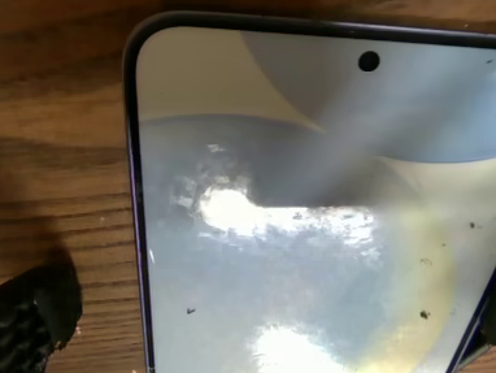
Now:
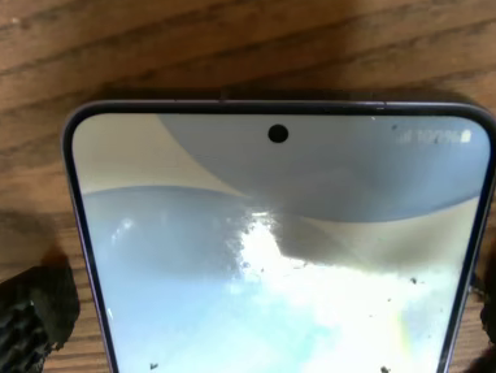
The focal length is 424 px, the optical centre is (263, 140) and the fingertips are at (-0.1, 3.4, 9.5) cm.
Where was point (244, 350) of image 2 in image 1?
[287, 297]
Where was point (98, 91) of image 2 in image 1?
[157, 8]
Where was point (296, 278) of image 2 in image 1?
[357, 220]
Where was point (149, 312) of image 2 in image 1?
[193, 255]
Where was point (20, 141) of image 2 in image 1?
[59, 62]
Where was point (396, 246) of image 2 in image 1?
[464, 189]
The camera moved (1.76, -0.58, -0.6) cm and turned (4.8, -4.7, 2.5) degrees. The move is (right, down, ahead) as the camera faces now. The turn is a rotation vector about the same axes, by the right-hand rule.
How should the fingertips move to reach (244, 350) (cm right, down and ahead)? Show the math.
Same point in image 1: (287, 297)
Lens distortion: small
With the camera's turn undone = (287, 297) rotated by (-4.8, 4.7, -2.5) degrees = (332, 338)
Parallax in x = 332 - 244 = 88 px
Pixels from centre = 332 - 263 = 69 px
Depth = (focal length * move right - pixels from centre * move ahead) / parallax = (424 * 1.76 - 69 * (-0.6)) / 88 = (746.24 - (-41.4)) / 88 = 787.64 / 88 = 9.0 cm
Right of the camera = (x - centre x) * depth / focal length = (244 - 263) * 9.0 / 424 = -0.4 cm
Down from the camera = (y - centre y) * depth / focal length = (350 - 140) * 9.0 / 424 = 4.5 cm
Offset = (right, down, depth) - fingertips = (-0.4, 4.5, 9.0) - (-0.1, 3.4, 9.5) = (-0.3, 1.1, -0.5) cm
Would closing now pinch that exact spot? yes
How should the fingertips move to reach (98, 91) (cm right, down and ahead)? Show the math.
Same point in image 1: (157, 8)
Lens distortion: small
With the camera's turn undone = (157, 8) rotated by (-4.8, 4.7, -2.5) degrees = (191, 52)
Parallax in x = 191 - 98 = 93 px
Pixels from centre = 191 - 263 = -72 px
Depth = (focal length * move right - pixels from centre * move ahead) / parallax = (424 * 1.76 - (-72) * (-0.6)) / 93 = (746.24 - 43.2) / 93 = 703.04 / 93 = 7.6 cm
Right of the camera = (x - centre x) * depth / focal length = (98 - 263) * 7.6 / 424 = -3.0 cm
Down from the camera = (y - centre y) * depth / focal length = (91 - 140) * 7.6 / 424 = -0.9 cm
Offset = (right, down, depth) - fingertips = (-3.0, -0.9, 7.6) - (-0.1, 3.4, 9.5) = (-2.9, -4.3, -1.9) cm
Would closing now pinch that exact spot? no
